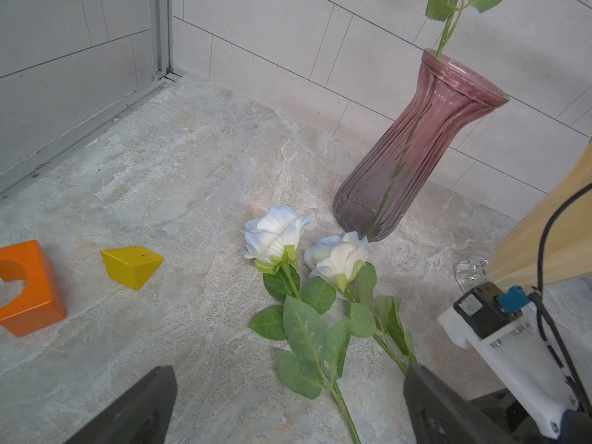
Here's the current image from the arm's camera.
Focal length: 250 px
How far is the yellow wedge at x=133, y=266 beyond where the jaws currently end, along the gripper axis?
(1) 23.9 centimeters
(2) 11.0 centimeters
(2) 11.0 centimeters
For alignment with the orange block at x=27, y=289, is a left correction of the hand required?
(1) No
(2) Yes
(2) Yes
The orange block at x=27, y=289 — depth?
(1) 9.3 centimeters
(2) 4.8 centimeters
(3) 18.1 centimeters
(3) 18.1 centimeters
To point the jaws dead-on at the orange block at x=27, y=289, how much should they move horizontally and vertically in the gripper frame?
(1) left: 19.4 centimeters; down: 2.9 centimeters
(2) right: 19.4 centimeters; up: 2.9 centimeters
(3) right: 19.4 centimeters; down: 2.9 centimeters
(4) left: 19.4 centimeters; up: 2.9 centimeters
(1) left: 19.4 centimeters; down: 2.9 centimeters
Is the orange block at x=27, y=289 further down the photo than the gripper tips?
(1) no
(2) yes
(1) no
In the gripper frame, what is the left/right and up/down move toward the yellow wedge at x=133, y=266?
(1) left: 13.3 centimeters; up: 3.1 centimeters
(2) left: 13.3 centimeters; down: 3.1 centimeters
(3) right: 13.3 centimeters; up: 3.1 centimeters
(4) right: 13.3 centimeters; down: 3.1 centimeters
(2) left: 13.3 centimeters; down: 3.1 centimeters
